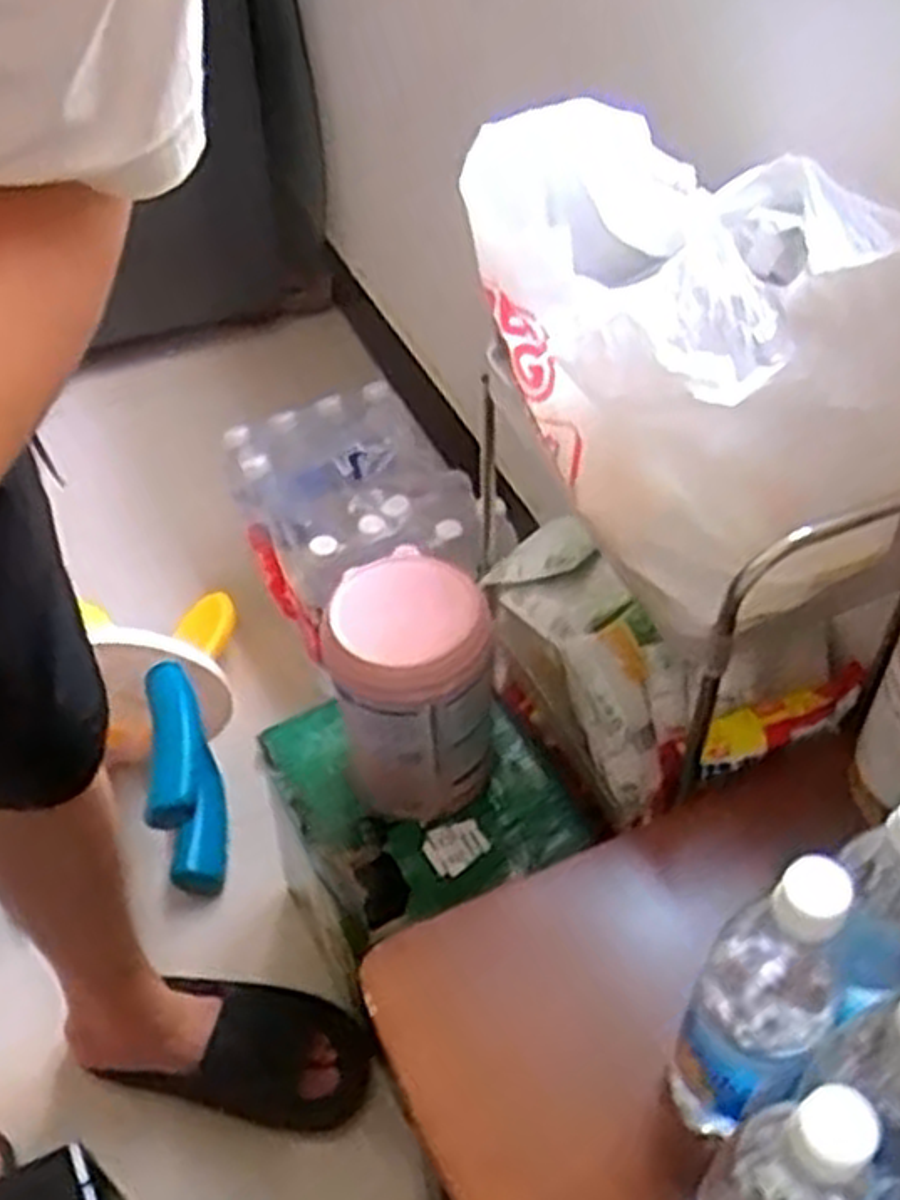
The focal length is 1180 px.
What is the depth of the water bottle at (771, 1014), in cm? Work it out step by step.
Edge pixels: (831, 857), (699, 1135)
Physical size ≈ 15.7 cm
Size in the image = √((831 − 699)² + (1135 − 857)²) = 308 px
Depth = focal length × physical size ÷ size in the image = 1180 × 15.7 ÷ 308 = 60.1 cm
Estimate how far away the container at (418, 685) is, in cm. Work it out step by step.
Edge pixels: (407, 550), (407, 820)
Physical size ≈ 21.6 cm
Size in the image = 820 − 550 = 270 px
Depth = focal length × physical size ÷ size in the image = 1180 × 21.6 ÷ 270 = 94.4 cm
